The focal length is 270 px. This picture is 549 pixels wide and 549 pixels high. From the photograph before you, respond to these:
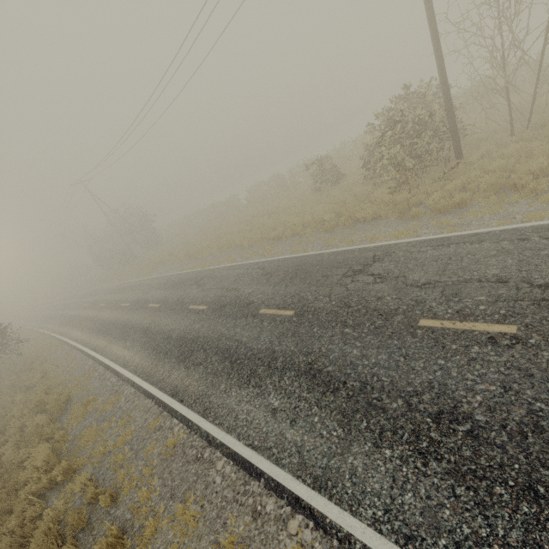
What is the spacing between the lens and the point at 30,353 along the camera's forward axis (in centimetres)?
2231

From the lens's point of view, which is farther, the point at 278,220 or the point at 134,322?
the point at 278,220

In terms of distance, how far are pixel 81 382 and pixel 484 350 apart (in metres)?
15.1

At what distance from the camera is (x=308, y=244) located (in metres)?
12.8

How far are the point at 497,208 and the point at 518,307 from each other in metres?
4.49

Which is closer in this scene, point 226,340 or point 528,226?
point 528,226

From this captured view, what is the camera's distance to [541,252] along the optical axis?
18.5ft

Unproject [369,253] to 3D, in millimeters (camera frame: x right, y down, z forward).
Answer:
(3116, -691, 9023)

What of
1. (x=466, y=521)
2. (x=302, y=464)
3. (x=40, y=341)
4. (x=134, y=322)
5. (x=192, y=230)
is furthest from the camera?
(x=192, y=230)

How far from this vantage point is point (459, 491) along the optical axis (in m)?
3.34

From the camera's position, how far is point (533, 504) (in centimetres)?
297

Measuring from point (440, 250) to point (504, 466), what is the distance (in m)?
5.27

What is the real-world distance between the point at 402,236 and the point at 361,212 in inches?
130

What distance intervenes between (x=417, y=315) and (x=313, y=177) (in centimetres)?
1486

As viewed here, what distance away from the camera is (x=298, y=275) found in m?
10.1

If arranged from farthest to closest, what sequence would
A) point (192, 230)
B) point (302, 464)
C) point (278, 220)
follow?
1. point (192, 230)
2. point (278, 220)
3. point (302, 464)

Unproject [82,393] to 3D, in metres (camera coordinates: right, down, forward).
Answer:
(-7.97, 4.94, 11.41)

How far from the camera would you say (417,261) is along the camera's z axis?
291 inches

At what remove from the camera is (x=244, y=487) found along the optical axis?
485 cm

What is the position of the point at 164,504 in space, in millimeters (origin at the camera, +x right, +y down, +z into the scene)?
(-2160, 4513, 5379)
